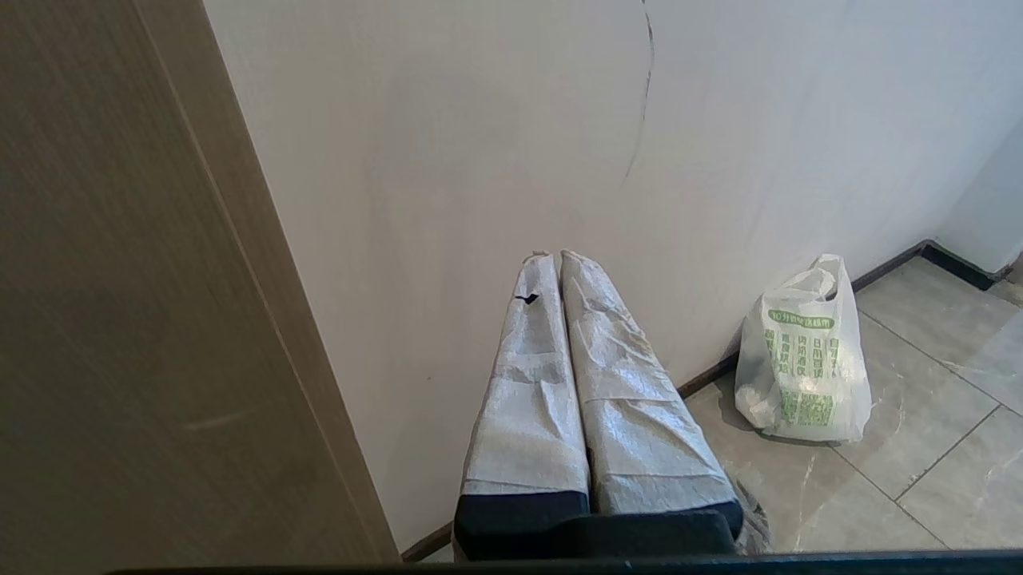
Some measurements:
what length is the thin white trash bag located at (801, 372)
0.325 m
